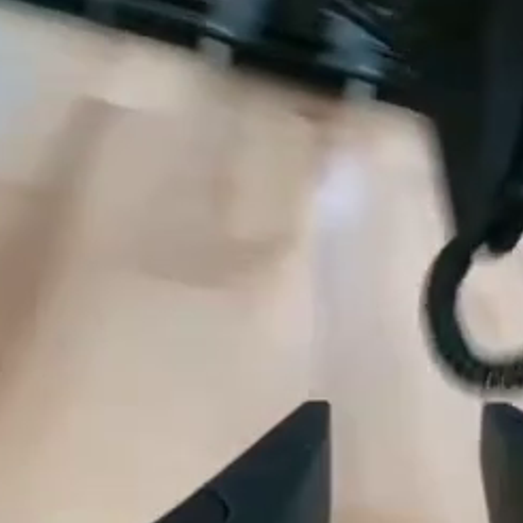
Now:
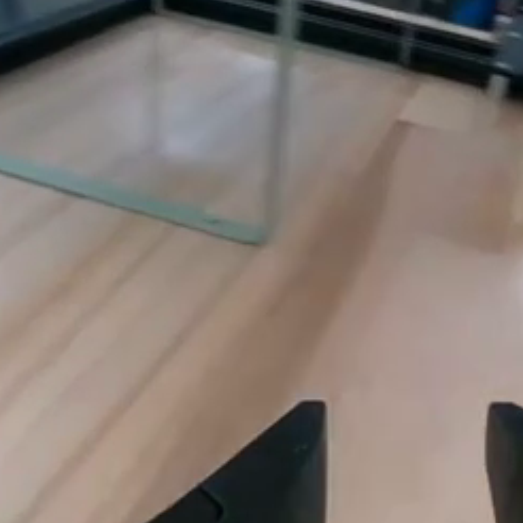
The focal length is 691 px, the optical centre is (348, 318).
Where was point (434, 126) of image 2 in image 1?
[139, 108]
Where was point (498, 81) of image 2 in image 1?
[219, 49]
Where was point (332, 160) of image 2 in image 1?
[1, 168]
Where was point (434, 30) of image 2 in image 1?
out of view
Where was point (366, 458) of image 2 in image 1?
out of view
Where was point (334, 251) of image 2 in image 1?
[2, 312]
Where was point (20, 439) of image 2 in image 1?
out of view
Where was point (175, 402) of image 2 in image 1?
out of view
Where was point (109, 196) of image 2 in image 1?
out of view
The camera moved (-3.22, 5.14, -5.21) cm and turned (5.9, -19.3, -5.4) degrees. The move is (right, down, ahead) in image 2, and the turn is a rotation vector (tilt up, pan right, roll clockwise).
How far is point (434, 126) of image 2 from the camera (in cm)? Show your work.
Same point in image 1: (139, 108)
Lens distortion: small
Corrected for the turn = (139, 108) rotated by (-5.9, 19.3, 5.4) degrees = (396, 184)
Parallax in y = 184 − 126 = 58 px
Pixels from centre = 184 − 318 = -134 px
Depth = (focal length × move down − pixels from centre × move ahead) / parallax = (691 × 5.14 − (-134) × (-5.21)) / 58 = (3551.74 − 698.14) / 58 = 2853.6 / 58 = 49.2 cm
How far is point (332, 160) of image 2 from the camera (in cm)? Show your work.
Same point in image 1: (1, 168)
Lens distortion: small
Corrected for the turn = (1, 168) rotated by (-5.9, 19.3, 5.4) degrees = (272, 234)
Parallax in y = 234 − 160 = 74 px
Pixels from centre = 234 − 318 = -84 px
Depth = (focal length × move down − pixels from centre × move ahead) / parallax = (691 × 5.14 − (-84) × (-5.21)) / 74 = (3551.74 − 437.64) / 74 = 3114.1 / 74 = 42.1 cm
